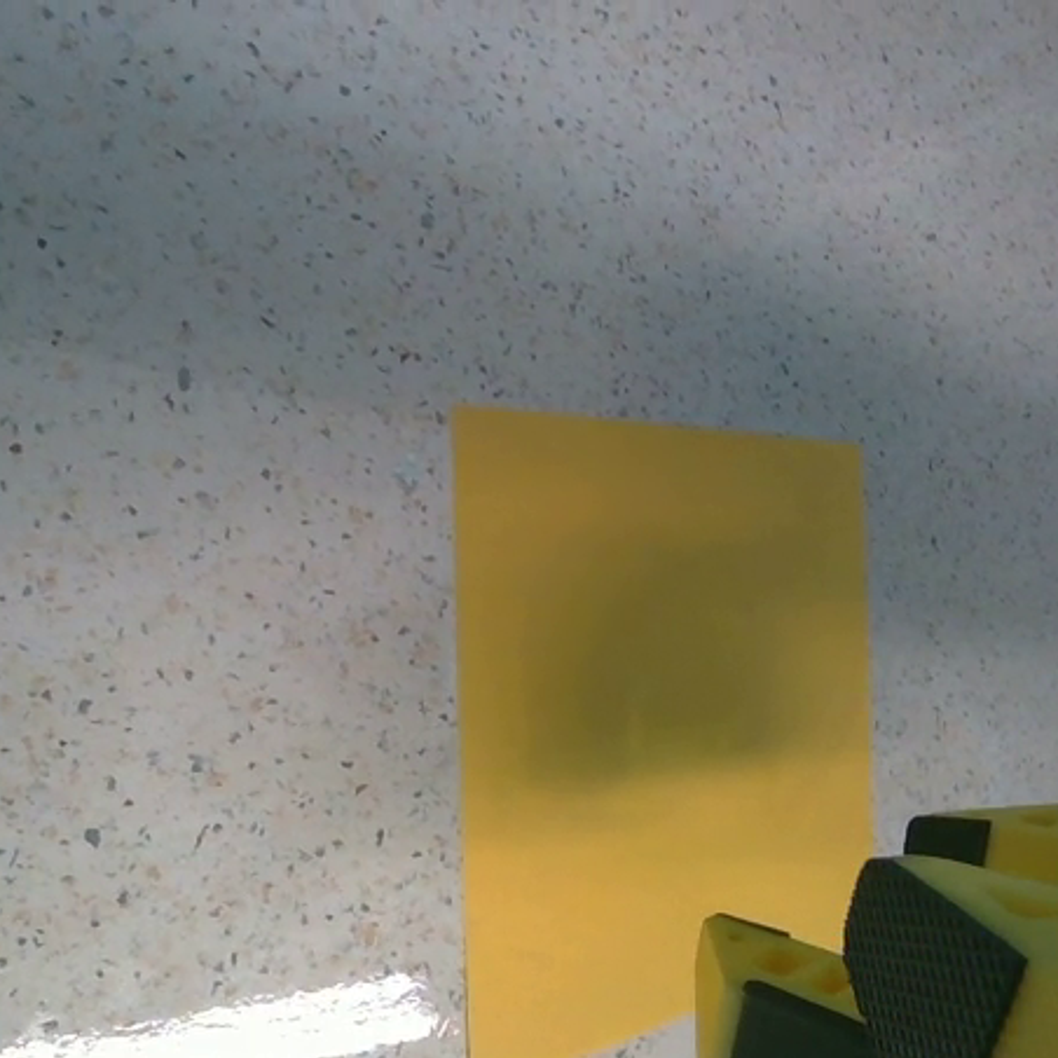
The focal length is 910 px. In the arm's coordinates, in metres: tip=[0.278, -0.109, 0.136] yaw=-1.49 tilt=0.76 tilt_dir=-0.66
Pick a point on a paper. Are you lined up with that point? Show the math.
Paper: at (663, 607)
Where the gripper would land if lowered straight down: (103, 745)
Gap right in the image ≈ 0.174 m
Gap up in the image ≈ 0.032 m
Image right, in the arm's axes = (cos(yaw), sin(yaw)) = (cos(-1.49), sin(-1.49)) = (0.081, -0.997)
Image up, in the arm's axes = (-sin(yaw), cos(yaw)) = (0.997, 0.081)
Move = gap right · image right + gap up · image up = 0.174 · (0.081, -0.997) + 0.032 · (0.997, 0.081) = (0.046, -0.171) m
New position = tip + move = (0.278, -0.109) + (0.046, -0.171) = (0.324, -0.280) m
Distance to move = √(0.046² + (-0.171)²) = 0.177 m
Lined up (within 0.02 m)? 0.177 ≥ 0.02, so no
